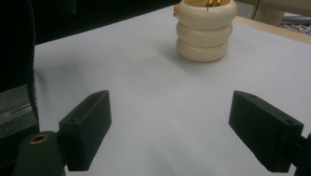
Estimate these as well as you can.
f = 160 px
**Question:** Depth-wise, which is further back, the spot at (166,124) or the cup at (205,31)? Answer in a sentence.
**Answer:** It would be the cup at (205,31).

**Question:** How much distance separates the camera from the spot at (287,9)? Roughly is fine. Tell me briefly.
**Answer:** 1246 millimeters, roughly.

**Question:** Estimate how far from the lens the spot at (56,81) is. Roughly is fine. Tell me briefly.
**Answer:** Estimated at 300 millimeters.

